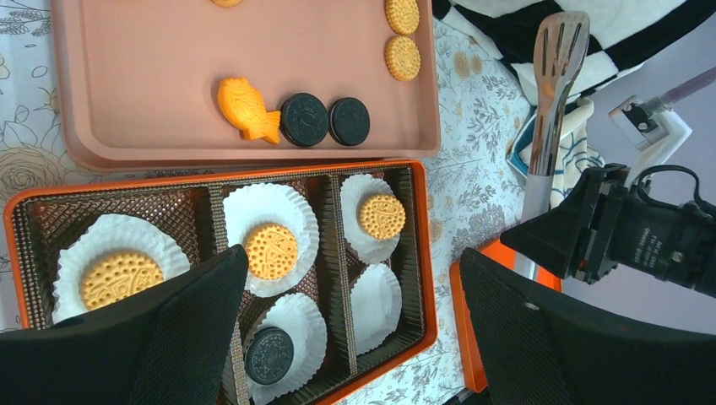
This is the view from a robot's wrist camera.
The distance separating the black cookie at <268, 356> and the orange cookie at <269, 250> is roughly 9.1 centimeters.
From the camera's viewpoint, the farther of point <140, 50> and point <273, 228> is point <273, 228>.
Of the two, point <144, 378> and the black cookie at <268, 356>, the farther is the black cookie at <268, 356>.
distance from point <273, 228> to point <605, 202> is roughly 27.0 centimeters
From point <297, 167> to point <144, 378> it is 22.5 centimeters.
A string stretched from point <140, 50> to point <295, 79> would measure 12.2 centimeters.
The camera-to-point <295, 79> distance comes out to 32.5 centimeters.
